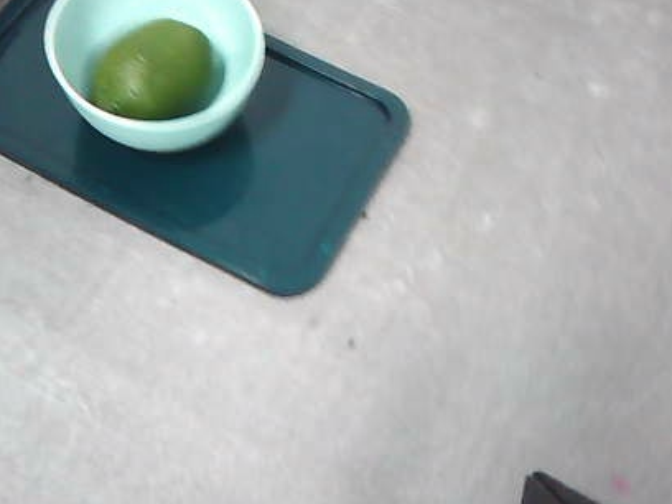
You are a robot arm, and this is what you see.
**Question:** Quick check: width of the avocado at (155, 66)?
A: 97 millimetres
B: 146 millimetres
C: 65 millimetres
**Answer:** C

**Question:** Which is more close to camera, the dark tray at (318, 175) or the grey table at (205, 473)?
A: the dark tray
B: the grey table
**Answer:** B

